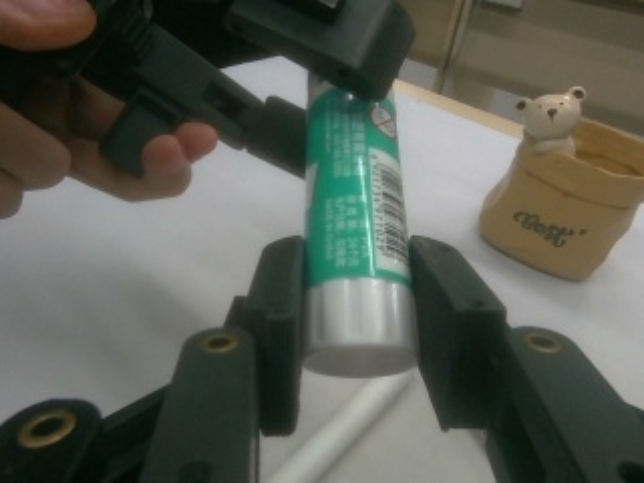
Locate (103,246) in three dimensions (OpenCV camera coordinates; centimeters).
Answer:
(-12.9, 0.3, 25.5)

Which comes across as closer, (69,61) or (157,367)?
(69,61)

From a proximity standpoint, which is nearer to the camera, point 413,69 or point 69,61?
point 69,61

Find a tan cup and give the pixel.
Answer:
(574, 202)

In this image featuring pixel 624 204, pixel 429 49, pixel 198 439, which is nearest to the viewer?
pixel 198 439

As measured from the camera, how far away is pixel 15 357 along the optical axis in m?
0.193

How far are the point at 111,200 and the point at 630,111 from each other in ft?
5.163

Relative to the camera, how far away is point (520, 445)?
0.061 metres

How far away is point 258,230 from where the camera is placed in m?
0.284

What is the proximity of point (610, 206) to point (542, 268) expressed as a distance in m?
0.054

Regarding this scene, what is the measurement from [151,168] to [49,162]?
3.1 centimetres

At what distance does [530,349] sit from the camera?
0.205 ft

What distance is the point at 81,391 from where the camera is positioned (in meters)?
0.185

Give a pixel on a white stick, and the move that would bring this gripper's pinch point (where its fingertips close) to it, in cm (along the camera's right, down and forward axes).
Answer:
[345, 427], offset (0.2, 6.8, 6.2)

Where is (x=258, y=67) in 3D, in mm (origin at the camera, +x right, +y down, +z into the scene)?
(-78, -214, 536)

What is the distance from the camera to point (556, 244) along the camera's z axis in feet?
0.850

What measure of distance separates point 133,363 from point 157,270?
0.062m

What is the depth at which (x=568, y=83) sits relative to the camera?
56.41 inches

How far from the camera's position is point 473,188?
35.6 cm
